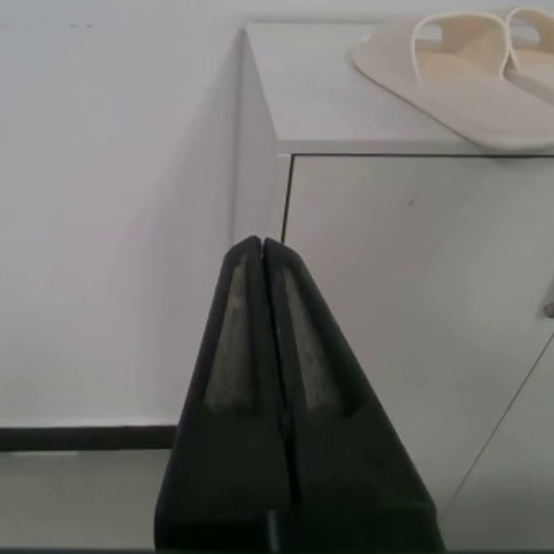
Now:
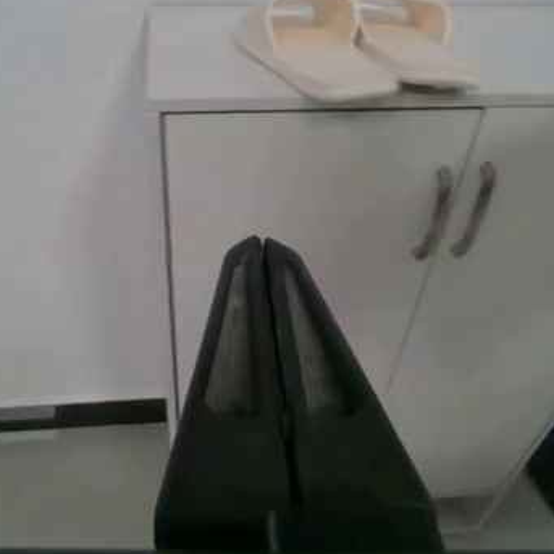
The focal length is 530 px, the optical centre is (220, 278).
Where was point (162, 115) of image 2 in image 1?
[293, 156]
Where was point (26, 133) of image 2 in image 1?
[100, 151]
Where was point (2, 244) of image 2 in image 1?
[63, 264]
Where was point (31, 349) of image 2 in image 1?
[83, 370]
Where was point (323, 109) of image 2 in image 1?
[485, 154]
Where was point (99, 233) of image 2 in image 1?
[166, 256]
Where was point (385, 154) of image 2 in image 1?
[539, 204]
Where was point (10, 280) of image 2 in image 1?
[68, 300]
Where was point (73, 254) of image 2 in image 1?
[136, 277]
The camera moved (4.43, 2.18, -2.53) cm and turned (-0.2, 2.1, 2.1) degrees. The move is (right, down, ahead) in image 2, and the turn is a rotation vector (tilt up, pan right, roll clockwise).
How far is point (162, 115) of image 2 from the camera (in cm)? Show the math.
In image 1: (293, 156)
Lens distortion: small
Corrected for the turn = (293, 156) rotated by (0.2, -2.1, -2.1) degrees = (269, 152)
Disparity in x = 269 - 162 = 107 px
Pixels from centre = 269 - 220 = 49 px
Depth = (focal length * move right - pixels from centre * move ahead) / disparity = (530 * 4.43 - 49 * (-2.53)) / 107 = (2347.9 - (-123.97)) / 107 = 2471.87 / 107 = 23.1 cm
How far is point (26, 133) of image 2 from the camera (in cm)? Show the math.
In image 1: (100, 151)
Lens distortion: small
Corrected for the turn = (100, 151) rotated by (0.2, -2.1, -2.1) degrees = (75, 153)
Disparity in x = 75 - 26 = 49 px
Pixels from centre = 75 - 220 = -145 px
Depth = (focal length * move right - pixels from centre * move ahead) / disparity = (530 * 4.43 - (-145) * (-2.53)) / 49 = (2347.9 - 366.85) / 49 = 1981.05 / 49 = 40.4 cm
